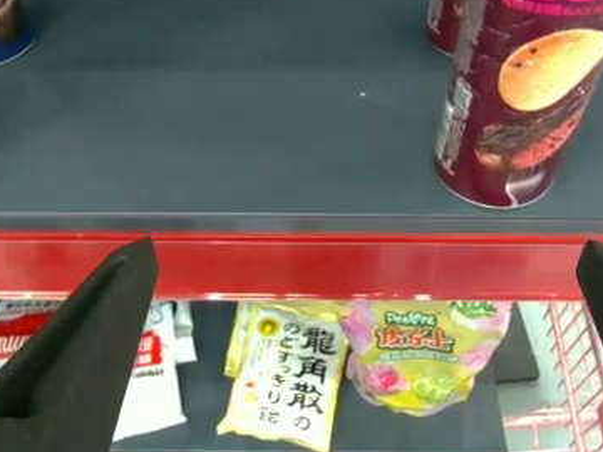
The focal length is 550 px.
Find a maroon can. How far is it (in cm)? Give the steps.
Location: (526, 94)
Endpoints: (452, 68), (590, 96)
Size in pixels = √((590 - 452)² + (96 - 68)²) = 141 px
Real size ≈ 6.2 cm
Distance = focal length × real size / size in pixels = 550 × 6.2 / 141 = 24.2 cm
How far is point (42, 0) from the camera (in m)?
0.418
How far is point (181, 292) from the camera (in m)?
0.294
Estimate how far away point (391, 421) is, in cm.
65.2
